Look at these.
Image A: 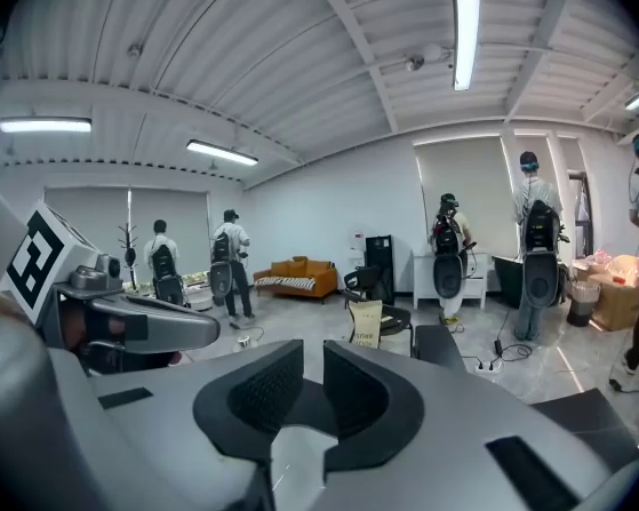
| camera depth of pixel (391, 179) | 2.61 m |
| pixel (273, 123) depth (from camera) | 2.08 m |
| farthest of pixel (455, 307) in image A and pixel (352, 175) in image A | pixel (352, 175) in image A |
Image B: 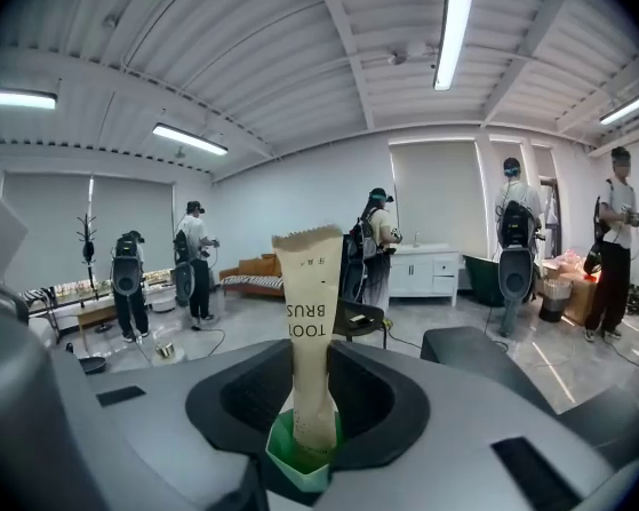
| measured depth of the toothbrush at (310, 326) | 0.10 m |
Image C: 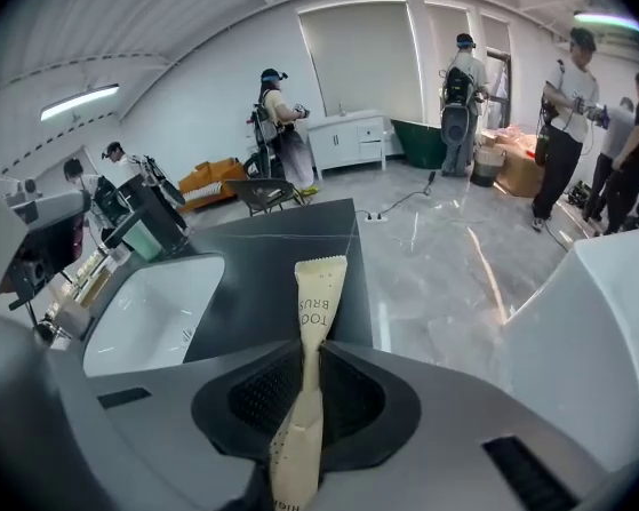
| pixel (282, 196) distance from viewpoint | 1.34 m |
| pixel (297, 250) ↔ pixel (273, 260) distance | 0.04 m |
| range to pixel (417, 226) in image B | 2.53 m |
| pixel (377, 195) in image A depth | 2.74 m |
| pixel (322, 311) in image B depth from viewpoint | 0.10 m |
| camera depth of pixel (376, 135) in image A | 2.41 m |
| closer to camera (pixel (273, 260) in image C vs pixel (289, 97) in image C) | pixel (273, 260) in image C |
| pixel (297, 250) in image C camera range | 0.23 m |
